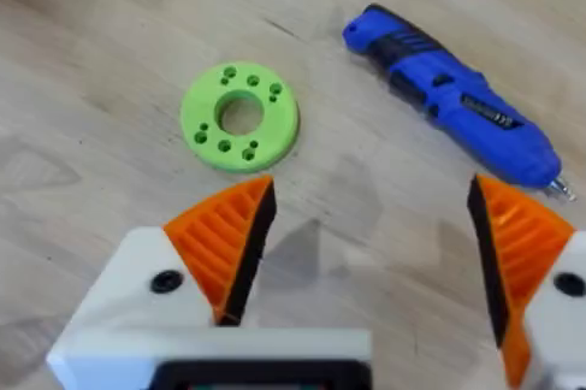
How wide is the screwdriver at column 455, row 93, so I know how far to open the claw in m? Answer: 0.051 m
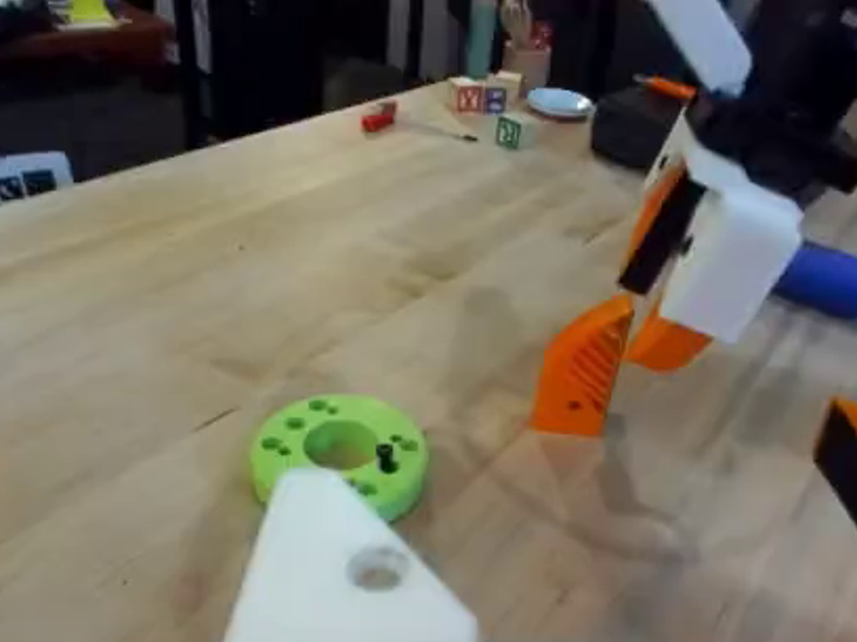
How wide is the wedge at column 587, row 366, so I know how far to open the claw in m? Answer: 0.042 m
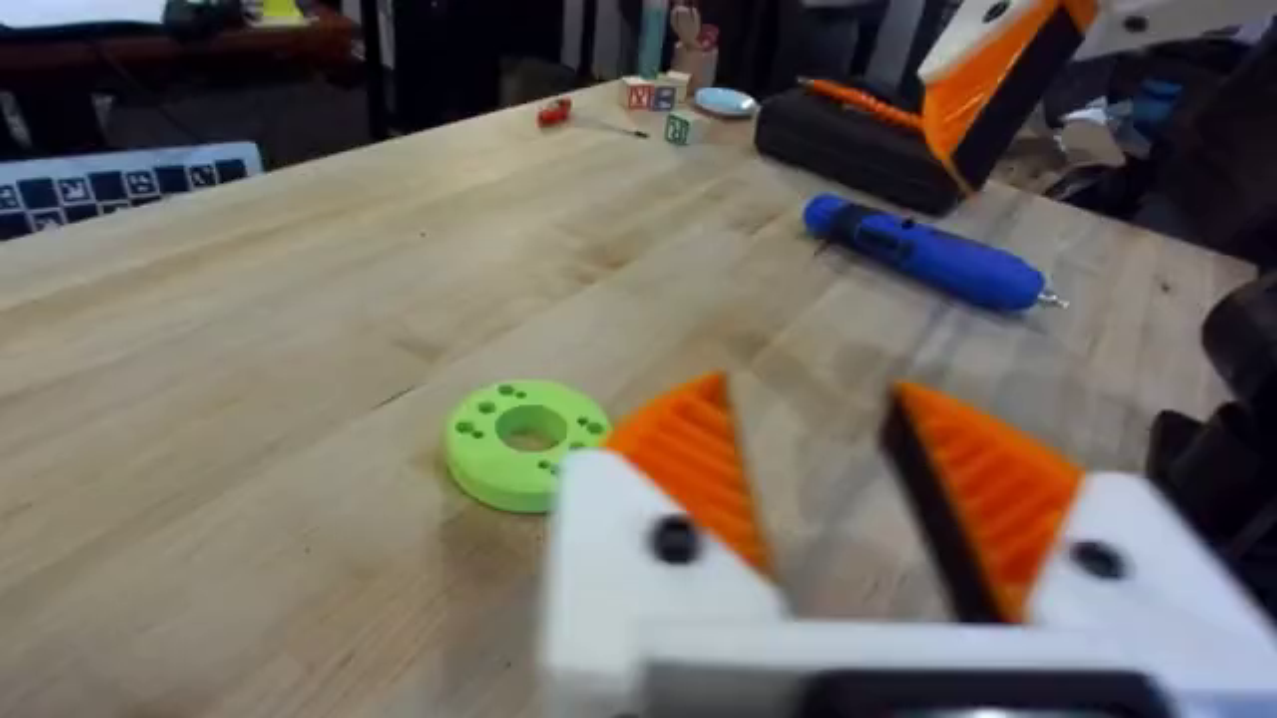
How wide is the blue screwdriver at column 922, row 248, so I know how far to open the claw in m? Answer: 0.048 m
